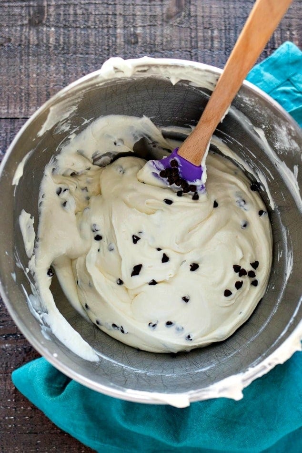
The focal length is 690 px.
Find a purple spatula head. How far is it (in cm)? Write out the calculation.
Location: (179, 173)
Opposite edges: (151, 160), (204, 187)
Apparent span = √((204 - 151)² + (187 - 160)²) = 59 px
Real span ≈ 4.5 cm
Distance from the camera = focal length · real span / apparent span = 690 · 4.5 / 59 = 52.6 cm
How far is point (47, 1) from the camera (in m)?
0.579
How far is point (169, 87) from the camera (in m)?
0.490
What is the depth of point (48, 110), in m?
0.469
